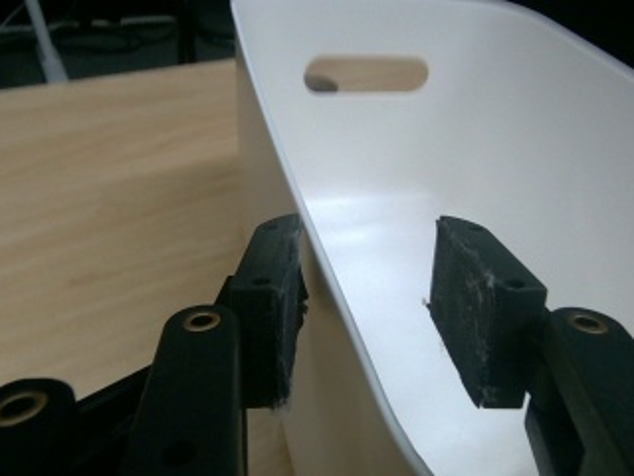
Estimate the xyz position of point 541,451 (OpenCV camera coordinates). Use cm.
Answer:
(3.6, 3.4, 6.7)

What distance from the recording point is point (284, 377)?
79 millimetres

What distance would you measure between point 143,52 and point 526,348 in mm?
2083

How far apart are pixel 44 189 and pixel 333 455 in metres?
0.302

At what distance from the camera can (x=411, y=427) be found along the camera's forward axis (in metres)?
0.212

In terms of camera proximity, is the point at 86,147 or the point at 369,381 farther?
the point at 86,147

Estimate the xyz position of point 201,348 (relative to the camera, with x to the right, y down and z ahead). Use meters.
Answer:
(-0.017, 0.016, 0.065)

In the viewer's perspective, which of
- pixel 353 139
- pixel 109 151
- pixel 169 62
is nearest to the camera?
pixel 353 139

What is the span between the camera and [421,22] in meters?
0.275

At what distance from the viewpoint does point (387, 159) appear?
32.2cm

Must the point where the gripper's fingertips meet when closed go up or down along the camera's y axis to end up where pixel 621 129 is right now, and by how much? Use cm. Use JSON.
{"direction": "up", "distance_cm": 6.7}

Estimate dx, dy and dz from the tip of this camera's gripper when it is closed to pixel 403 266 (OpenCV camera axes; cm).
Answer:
(4.5, 1.2, 17.3)

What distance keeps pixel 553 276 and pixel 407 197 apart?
0.117 m

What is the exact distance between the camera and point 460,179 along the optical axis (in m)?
0.320

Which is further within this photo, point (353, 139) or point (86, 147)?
point (86, 147)

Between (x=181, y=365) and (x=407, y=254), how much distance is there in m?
0.247

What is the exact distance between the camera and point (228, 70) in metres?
0.475

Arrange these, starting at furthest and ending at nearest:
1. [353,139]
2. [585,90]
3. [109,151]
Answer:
[109,151] → [353,139] → [585,90]

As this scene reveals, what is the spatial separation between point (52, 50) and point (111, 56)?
0.220 metres

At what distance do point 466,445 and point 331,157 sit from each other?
20.1 centimetres

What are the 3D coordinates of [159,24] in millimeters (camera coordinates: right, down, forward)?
(-745, -1008, 2047)

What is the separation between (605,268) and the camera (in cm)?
24.1

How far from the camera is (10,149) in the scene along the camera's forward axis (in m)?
0.339

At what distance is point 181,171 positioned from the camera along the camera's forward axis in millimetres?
343

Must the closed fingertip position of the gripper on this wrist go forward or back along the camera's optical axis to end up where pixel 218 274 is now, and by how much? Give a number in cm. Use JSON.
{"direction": "forward", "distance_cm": 16.3}

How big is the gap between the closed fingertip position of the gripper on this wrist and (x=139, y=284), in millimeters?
193
